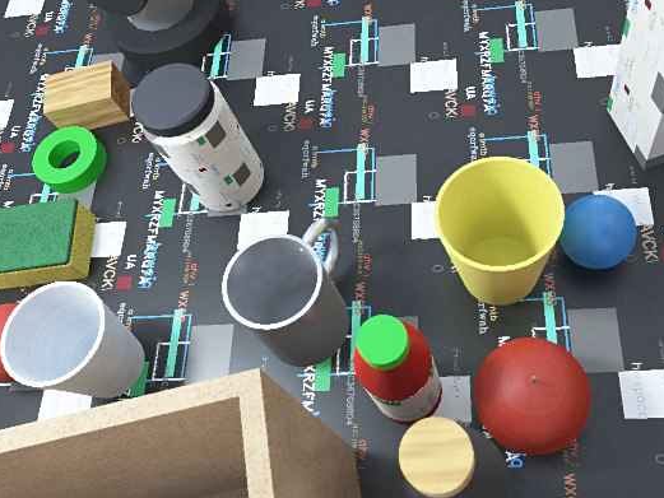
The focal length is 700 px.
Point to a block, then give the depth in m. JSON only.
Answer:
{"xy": [87, 97], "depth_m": 0.678}

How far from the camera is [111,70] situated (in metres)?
0.687

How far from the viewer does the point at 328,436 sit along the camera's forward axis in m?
0.441

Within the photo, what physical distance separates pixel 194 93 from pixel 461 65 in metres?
0.259

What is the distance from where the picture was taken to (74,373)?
50.0 cm

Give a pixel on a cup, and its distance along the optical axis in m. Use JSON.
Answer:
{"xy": [498, 226], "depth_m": 0.547}

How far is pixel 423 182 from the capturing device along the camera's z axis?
60.1 cm

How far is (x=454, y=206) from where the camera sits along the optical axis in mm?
503

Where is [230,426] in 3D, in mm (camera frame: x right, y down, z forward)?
(-51, 91, 366)

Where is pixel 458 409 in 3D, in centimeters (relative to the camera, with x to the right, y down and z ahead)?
(9.4, 11.9, 51.4)

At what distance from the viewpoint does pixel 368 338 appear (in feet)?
1.362

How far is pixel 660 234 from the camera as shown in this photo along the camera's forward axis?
1.749 ft

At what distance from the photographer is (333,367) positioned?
0.549m
